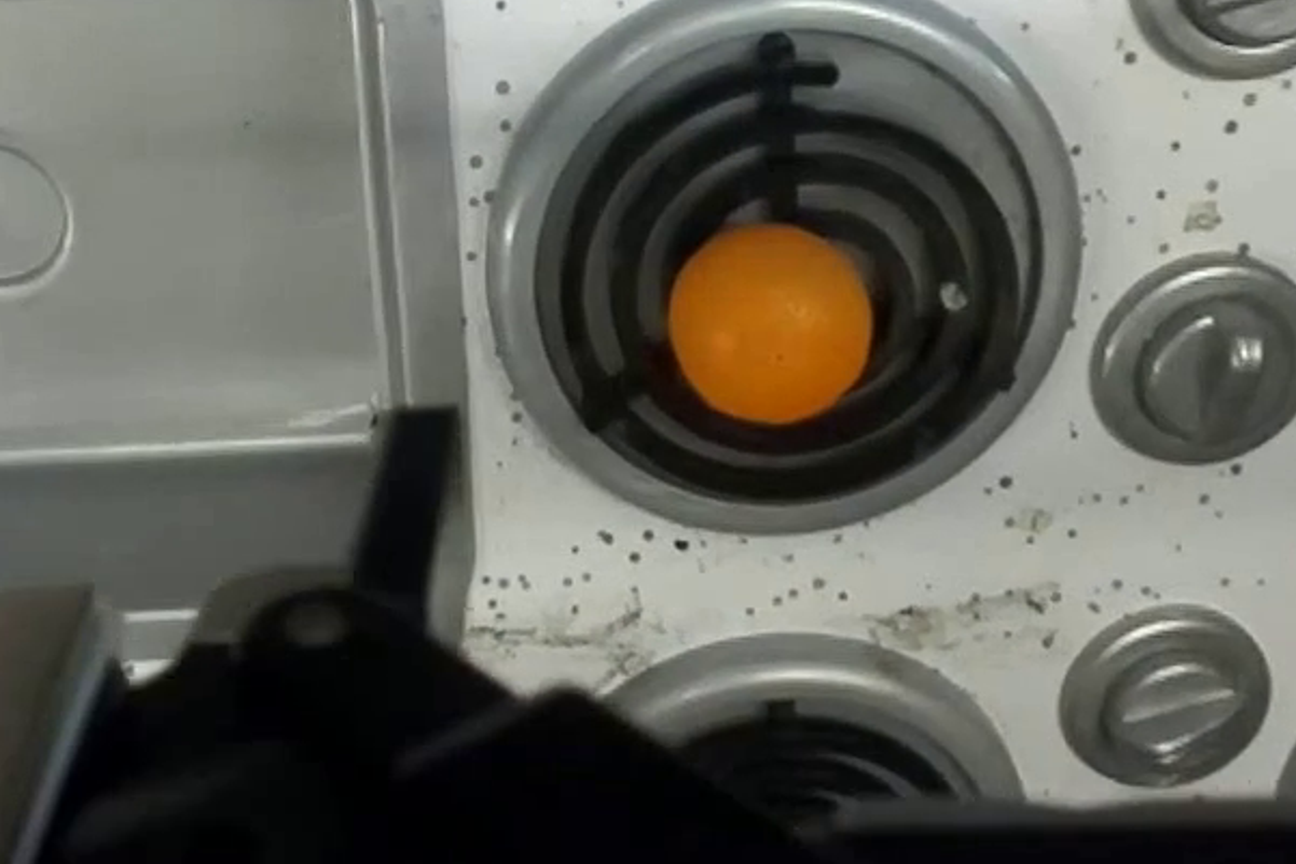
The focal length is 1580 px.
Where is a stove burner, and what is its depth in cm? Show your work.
Location: (749, 154)
Edges: (577, 411), (966, 167)
Apparent span = sqrt((966 - 577)^2 + (411 - 167)^2) = 459 px
Actual span: about 9.9 cm
Distance = focal length * actual span / apparent span = 1580 * 9.9 / 459 = 34.1 cm
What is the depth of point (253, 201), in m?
0.419
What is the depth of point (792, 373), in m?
0.313
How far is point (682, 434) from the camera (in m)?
0.351
